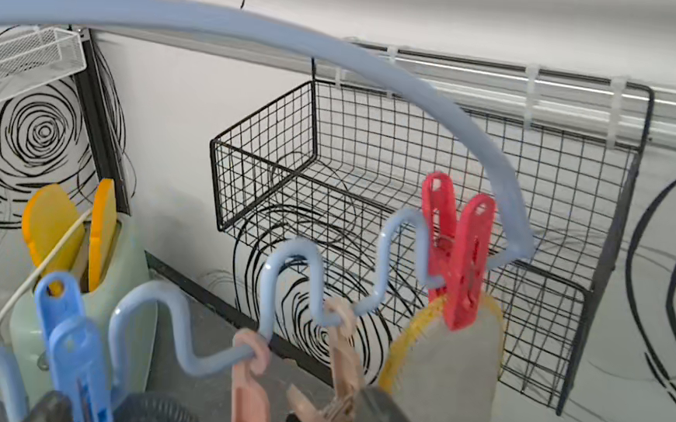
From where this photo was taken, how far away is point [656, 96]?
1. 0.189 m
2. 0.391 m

2. 0.391 m

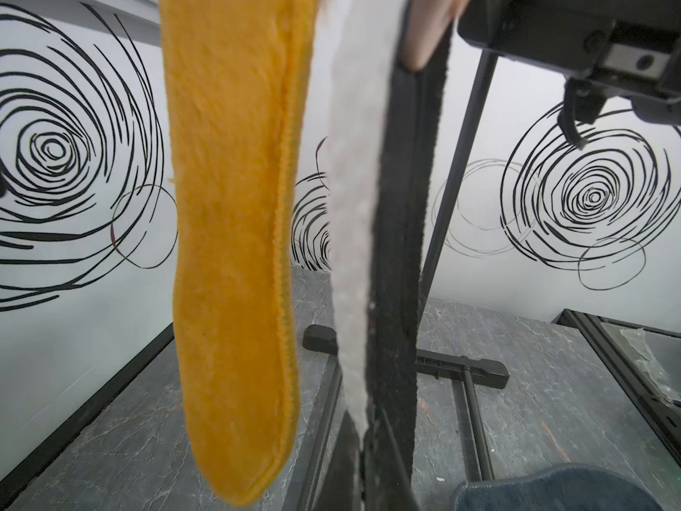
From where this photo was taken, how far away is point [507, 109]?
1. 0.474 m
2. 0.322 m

1. 0.474 m

